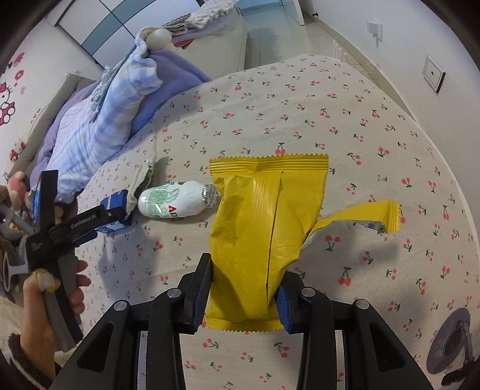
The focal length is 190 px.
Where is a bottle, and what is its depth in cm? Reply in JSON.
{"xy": [174, 199], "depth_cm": 20.2}
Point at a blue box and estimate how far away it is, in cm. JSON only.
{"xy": [117, 199], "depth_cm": 25.3}
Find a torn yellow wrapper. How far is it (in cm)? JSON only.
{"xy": [264, 227], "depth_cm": 9.1}
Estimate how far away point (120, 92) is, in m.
0.226
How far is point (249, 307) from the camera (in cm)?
9.3
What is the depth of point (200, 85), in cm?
28.3
